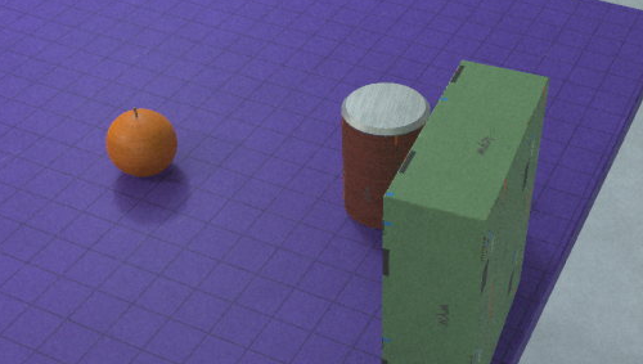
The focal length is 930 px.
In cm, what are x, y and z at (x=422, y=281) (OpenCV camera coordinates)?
(6.2, 6.1, 56.7)

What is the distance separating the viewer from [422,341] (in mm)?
601

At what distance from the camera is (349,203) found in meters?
0.81

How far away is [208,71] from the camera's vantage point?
102.0 centimetres

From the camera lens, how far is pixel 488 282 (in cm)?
57.6

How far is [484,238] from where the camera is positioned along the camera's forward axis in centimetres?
52.5

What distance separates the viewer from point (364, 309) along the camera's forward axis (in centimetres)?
74.0

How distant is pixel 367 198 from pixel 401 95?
9.2 centimetres

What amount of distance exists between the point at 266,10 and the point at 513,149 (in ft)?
2.00

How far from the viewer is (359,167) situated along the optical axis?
30.45 inches

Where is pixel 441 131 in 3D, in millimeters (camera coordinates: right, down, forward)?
(76, -32, 584)

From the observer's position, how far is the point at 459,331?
1.905 ft

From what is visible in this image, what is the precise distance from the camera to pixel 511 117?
593mm

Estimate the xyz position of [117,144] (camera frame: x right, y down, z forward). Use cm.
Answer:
(-18.1, -3.3, 84.7)
